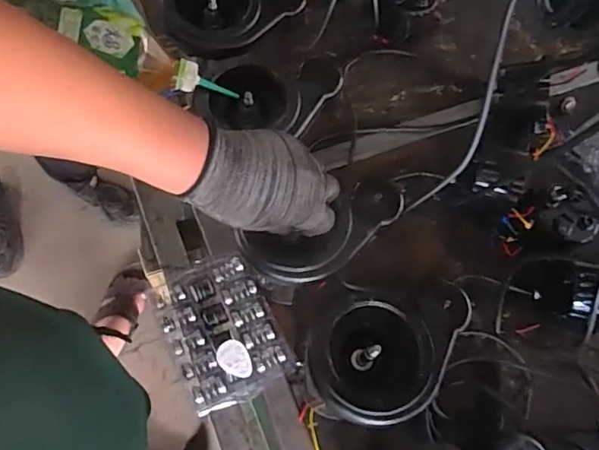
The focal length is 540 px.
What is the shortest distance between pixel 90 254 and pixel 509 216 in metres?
1.227

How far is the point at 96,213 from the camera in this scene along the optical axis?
1.557 m

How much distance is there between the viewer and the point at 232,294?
0.673 meters

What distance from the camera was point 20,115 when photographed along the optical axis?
34.0 cm

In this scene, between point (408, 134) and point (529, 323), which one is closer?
point (529, 323)

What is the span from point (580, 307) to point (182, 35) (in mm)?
569

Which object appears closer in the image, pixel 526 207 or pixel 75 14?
pixel 75 14

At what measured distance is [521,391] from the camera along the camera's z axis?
67.7 centimetres

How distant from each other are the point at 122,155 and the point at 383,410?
0.308 meters

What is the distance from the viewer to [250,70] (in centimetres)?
59.6

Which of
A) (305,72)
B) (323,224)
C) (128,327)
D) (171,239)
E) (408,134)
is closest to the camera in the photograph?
(323,224)

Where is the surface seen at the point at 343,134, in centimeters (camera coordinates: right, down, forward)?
(6.4, -13.1, 78.8)

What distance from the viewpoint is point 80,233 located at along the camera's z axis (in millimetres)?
1562

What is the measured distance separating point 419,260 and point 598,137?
34.3 cm

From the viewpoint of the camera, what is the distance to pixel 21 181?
1529 mm

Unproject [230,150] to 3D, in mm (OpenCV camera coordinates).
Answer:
(-56, -61, 443)

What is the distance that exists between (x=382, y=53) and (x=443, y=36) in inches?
4.31

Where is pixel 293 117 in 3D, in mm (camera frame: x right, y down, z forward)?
(-7, -117, 591)

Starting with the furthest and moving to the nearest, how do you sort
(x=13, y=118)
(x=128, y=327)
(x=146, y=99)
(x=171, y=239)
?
(x=128, y=327), (x=171, y=239), (x=146, y=99), (x=13, y=118)

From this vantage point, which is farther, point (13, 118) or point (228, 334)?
point (228, 334)

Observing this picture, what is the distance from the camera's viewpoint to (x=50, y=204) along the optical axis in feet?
5.085

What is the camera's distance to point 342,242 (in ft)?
1.742

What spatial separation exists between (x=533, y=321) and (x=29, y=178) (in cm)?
137.1
